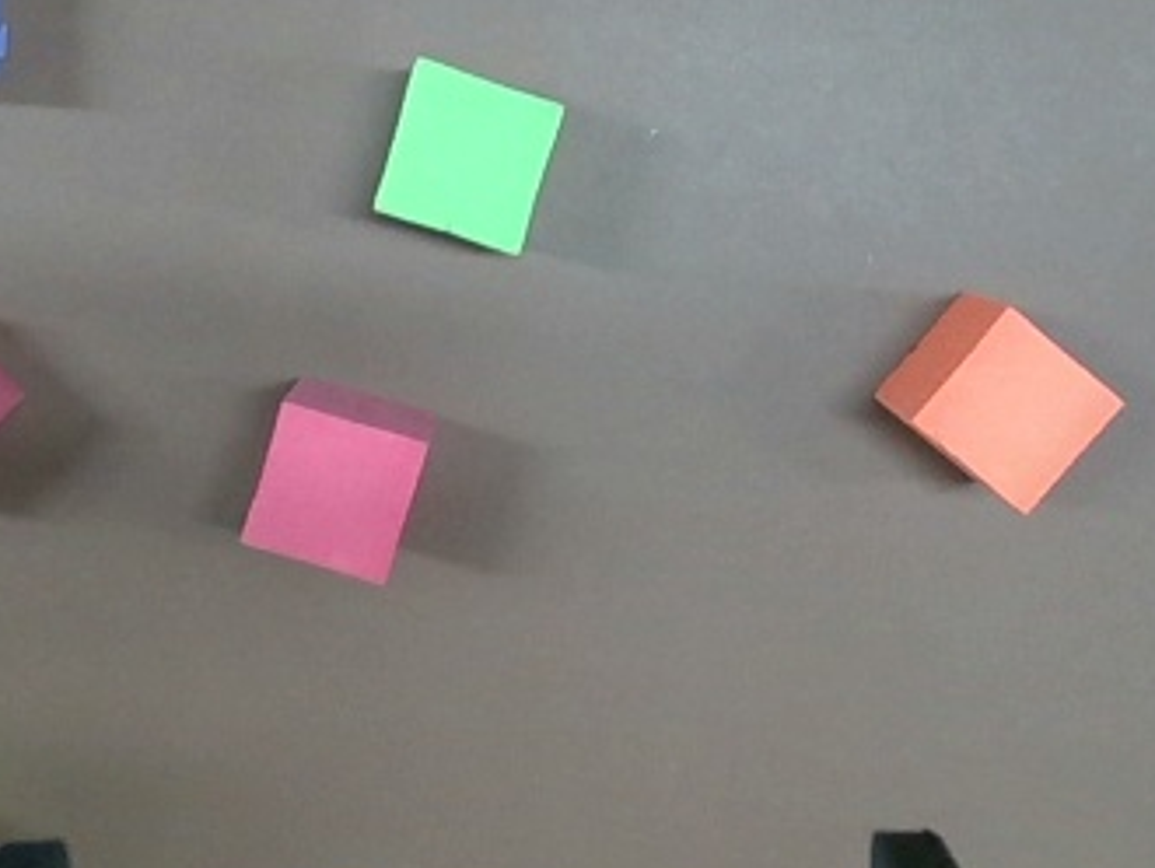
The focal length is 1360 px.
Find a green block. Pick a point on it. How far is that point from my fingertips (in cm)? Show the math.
Where the fingertips would meet: pixel (475, 852), depth ≈ 16.4 cm
Green block: pixel (474, 141), depth ≈ 50.7 cm
Forward = object depth - fingertip depth = 50.7 - 16.4 = 34.3 cm
Right of the fingertips ≈ -2.3 cm
Down from the fingertips ≈ -14.1 cm
Straight-line distance = √(forward² + right² + down²) = √(34.3² + (-2.3)² + (-14.1)²) = 37.2 cm
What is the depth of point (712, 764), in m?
0.60
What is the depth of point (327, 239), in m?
0.57
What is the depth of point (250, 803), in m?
0.60
